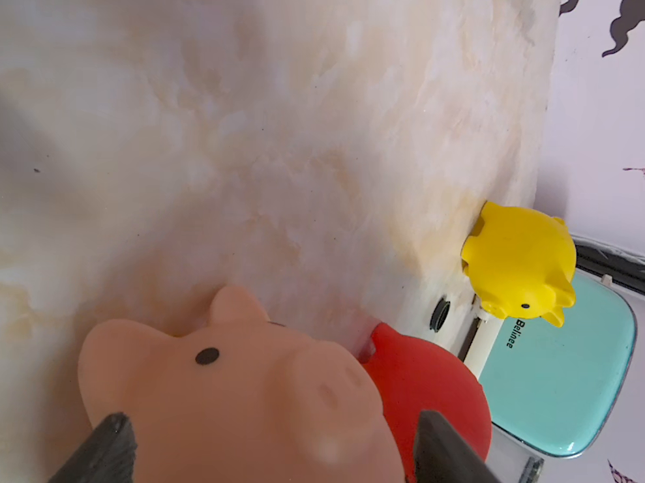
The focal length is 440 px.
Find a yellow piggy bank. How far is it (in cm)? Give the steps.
Location: (518, 255)
Edge pixels: (512, 316), (528, 209)
Apparent span = √((528 - 512)² + (316 - 209)²) = 108 px
Actual span ≈ 11.0 cm
Depth = focal length · actual span / apparent span = 440 · 11.0 / 108 = 44.8 cm
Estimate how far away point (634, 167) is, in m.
0.672
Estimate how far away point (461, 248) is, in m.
0.490
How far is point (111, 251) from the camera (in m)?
0.142
